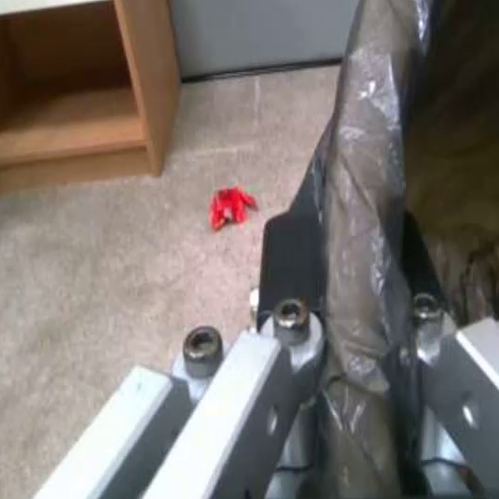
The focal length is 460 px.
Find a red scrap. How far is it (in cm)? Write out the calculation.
Position in the image: (229, 203)
Edge pixels: (210, 212), (253, 198)
Size in pixels = √((253 − 210)² + (212 − 198)²) = 45 px
Real size ≈ 8.3 cm
Distance from the camera = focal length × real size ÷ size in pixels = 460 × 8.3 ÷ 45 = 84.8 cm
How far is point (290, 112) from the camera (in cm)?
108.9
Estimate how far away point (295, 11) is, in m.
1.16
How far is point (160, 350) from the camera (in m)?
0.67
